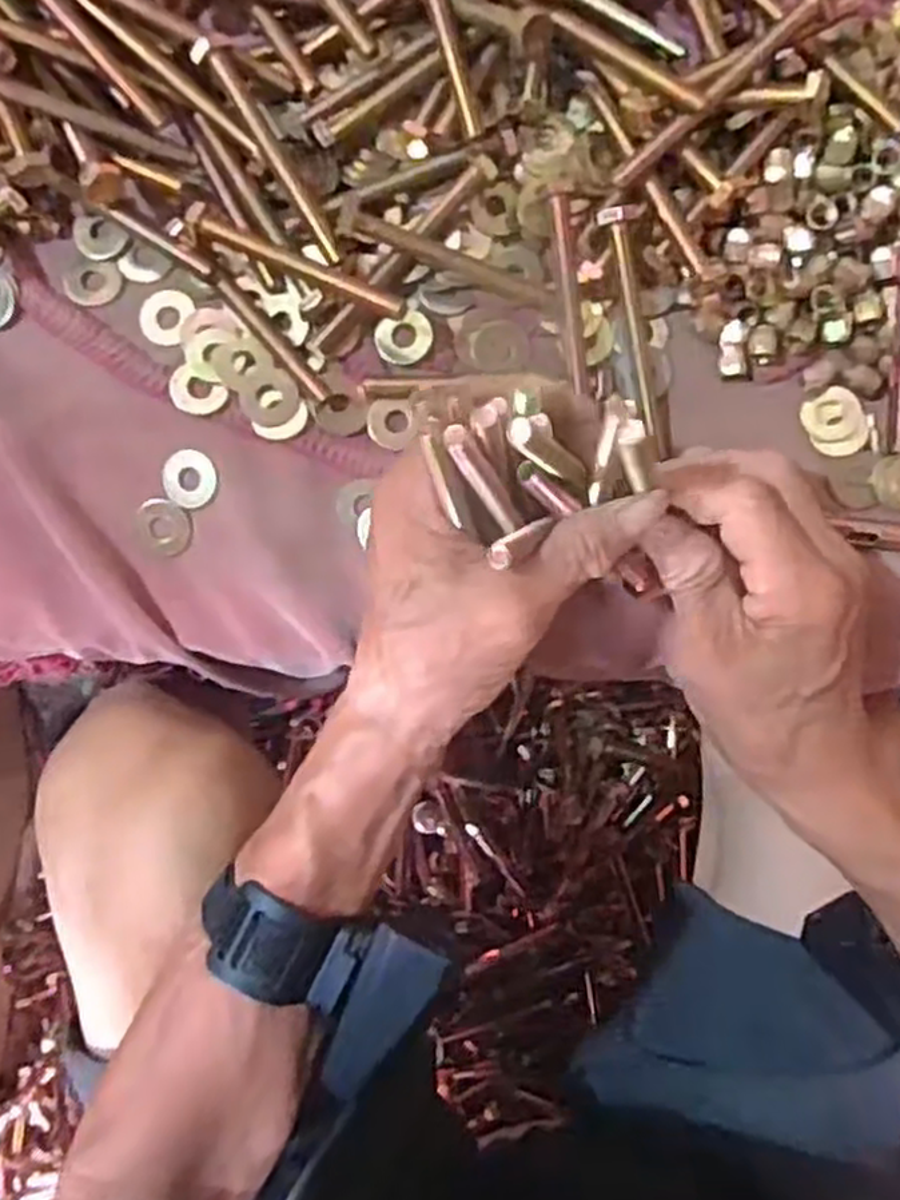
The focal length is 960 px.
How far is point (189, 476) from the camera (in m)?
0.423
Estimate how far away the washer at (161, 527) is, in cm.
42.0
